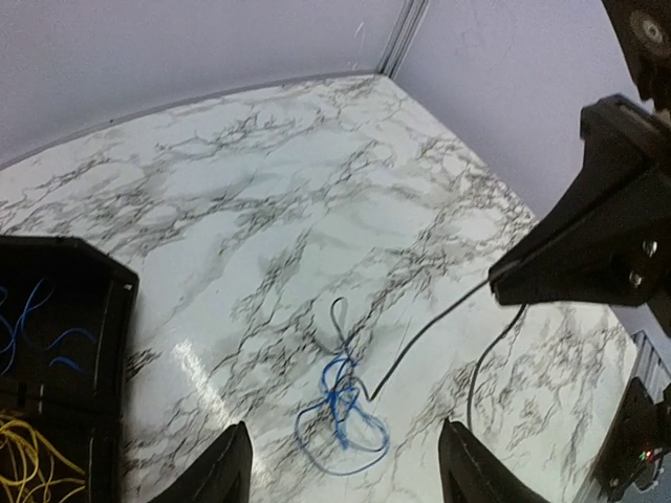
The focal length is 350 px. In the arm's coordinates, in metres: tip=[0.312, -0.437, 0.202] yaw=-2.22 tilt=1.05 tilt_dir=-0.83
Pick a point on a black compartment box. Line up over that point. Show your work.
Black compartment box: at (94, 290)
Spot straight below the gripper: (274, 458)
Error right in the picture ≈ -0.172 m
Error up in the picture ≈ 0.116 m
Picture right, in the arm's axes = (cos(yaw), sin(yaw)) = (cos(-2.22), sin(-2.22)) = (-0.605, -0.797)
Picture up, in the arm's axes = (-sin(yaw), cos(yaw)) = (0.797, -0.605)
Move = error right × picture right + error up × picture up = -0.172 × (-0.605, -0.797) + 0.116 × (0.797, -0.605) = (0.197, 0.067) m
Goal = tip + move = (0.312, -0.437) + (0.197, 0.067) = (0.509, -0.370) m
Distance to move = √(0.197² + 0.067²) = 0.208 m
Lined up before the move (within 0.02 m)? 0.208 ≥ 0.02, so no
